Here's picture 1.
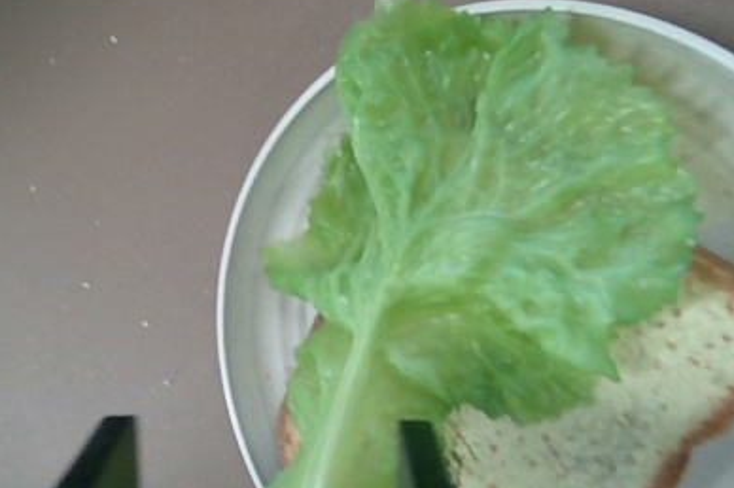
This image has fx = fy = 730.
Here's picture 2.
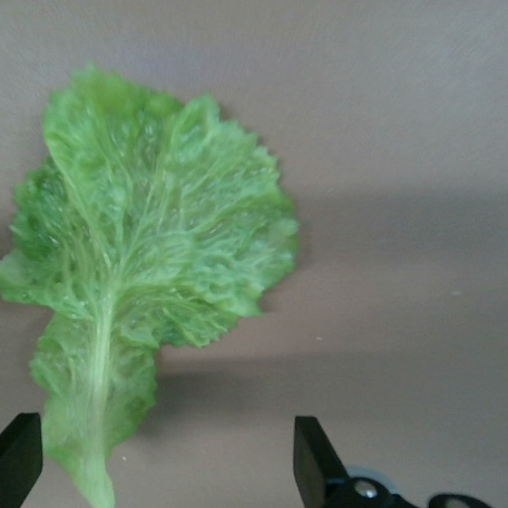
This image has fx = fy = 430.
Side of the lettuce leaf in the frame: left.
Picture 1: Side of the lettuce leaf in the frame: right.
